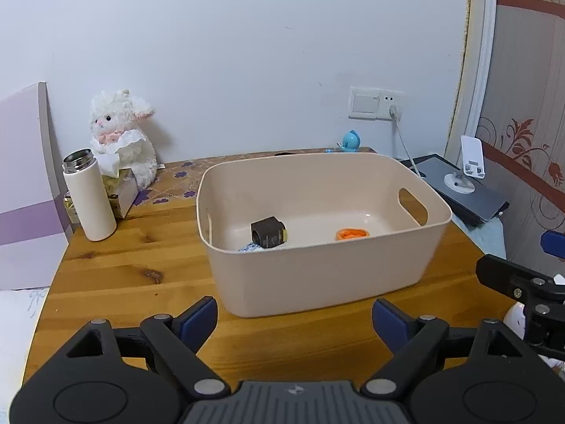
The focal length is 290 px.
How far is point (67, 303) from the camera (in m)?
0.328
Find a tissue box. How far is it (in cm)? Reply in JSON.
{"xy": [120, 188], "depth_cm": 48.8}
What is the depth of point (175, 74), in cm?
57.1
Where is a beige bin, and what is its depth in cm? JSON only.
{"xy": [322, 274], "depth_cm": 30.4}
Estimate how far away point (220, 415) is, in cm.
5.0
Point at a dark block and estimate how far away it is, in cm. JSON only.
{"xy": [268, 232], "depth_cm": 42.9}
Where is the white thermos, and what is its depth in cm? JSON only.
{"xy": [89, 197], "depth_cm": 39.5}
